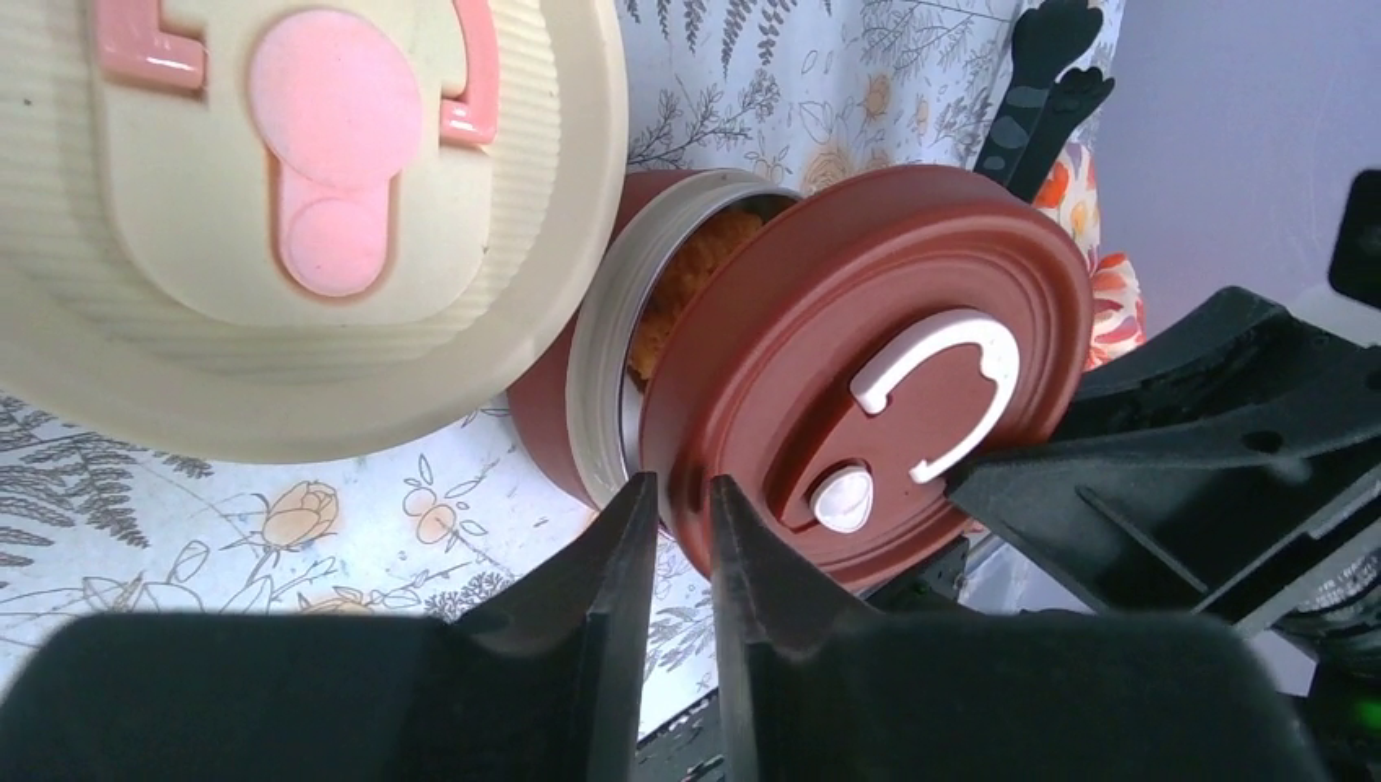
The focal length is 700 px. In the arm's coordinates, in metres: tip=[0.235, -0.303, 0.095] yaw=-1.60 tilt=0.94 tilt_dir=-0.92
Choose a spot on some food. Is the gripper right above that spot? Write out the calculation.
Food: at (717, 228)
Where the gripper would land: (683, 487)
Gap right in the image ≈ 0.050 m
Gap up in the image ≈ 0.047 m
Image right, in the arm's axes = (cos(yaw), sin(yaw)) = (cos(-1.60), sin(-1.60)) = (-0.029, -1.000)
Image up, in the arm's axes = (-sin(yaw), cos(yaw)) = (1.000, -0.029)
Move = gap right × image right + gap up × image up = 0.050 × (-0.029, -1.000) + 0.047 × (1.000, -0.029) = (0.046, -0.051) m
Target = tip + move = (0.235, -0.303) + (0.046, -0.051) = (0.281, -0.354) m
Distance to move = √(0.046² + (-0.051)²) = 0.069 m
Lined up (within 0.02 m)? 0.069 ≥ 0.02, so no
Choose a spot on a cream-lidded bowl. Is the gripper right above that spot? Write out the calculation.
Cream-lidded bowl: at (236, 338)
Where the gripper would land: (683, 487)
Gap right in the image ≈ -0.069 m
Gap up in the image ≈ 0.041 m
Image right, in the arm's axes = (cos(yaw), sin(yaw)) = (cos(-1.60), sin(-1.60)) = (-0.029, -1.000)
Image up, in the arm's axes = (-sin(yaw), cos(yaw)) = (1.000, -0.029)
Move = gap right × image right + gap up × image up = -0.069 × (-0.029, -1.000) + 0.041 × (1.000, -0.029) = (0.043, 0.068) m
Target = tip + move = (0.235, -0.303) + (0.043, 0.068) = (0.278, -0.235) m
Distance to move = √(0.043² + 0.068²) = 0.080 m
Lined up (within 0.02 m)? 0.080 ≥ 0.02, so no
